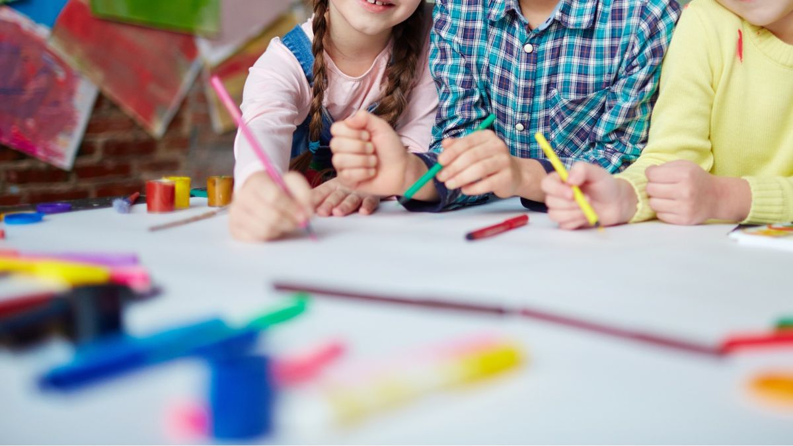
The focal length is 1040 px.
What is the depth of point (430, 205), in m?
1.04
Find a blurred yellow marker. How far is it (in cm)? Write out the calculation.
Location: (564, 178)
Endpoints: (536, 133), (599, 228)
Apparent size = sqrt((599 - 536)^2 + (228 - 133)^2) = 114 px
Physical size: about 9.9 cm
Depth = focal length * physical size / apparent size = 1040 * 9.9 / 114 = 90.3 cm
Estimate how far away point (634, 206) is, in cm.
95.7
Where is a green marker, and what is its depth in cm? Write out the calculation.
Location: (439, 166)
Endpoints: (400, 202), (495, 115)
Apparent size = sqrt((495 - 400)^2 + (202 - 115)^2) = 129 px
Physical size: about 11.7 cm
Depth = focal length * physical size / apparent size = 1040 * 11.7 / 129 = 94.3 cm
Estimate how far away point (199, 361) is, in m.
0.58
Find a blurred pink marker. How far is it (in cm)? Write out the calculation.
Location: (254, 142)
Endpoints: (213, 77), (316, 239)
Apparent size = sqrt((316 - 213)^2 + (239 - 77)^2) = 192 px
Physical size: about 16.2 cm
Depth = focal length * physical size / apparent size = 1040 * 16.2 / 192 = 87.8 cm
